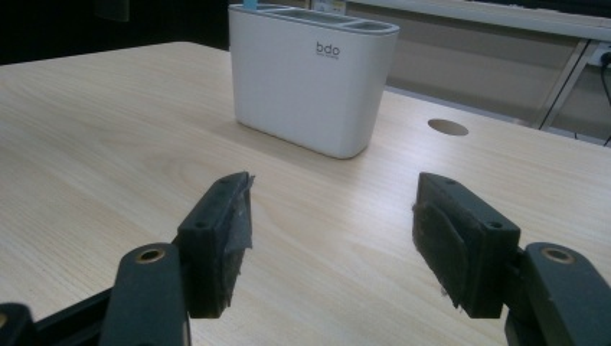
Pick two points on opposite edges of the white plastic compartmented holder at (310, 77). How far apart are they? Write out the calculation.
True span ≈ 14.3 cm
Opposite edges: (232, 64), (382, 94)
Span in pixels = √((382 - 232)² + (94 - 64)²) = 153 px
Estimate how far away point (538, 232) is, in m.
0.229
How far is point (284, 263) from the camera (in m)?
0.185
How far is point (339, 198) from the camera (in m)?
0.242
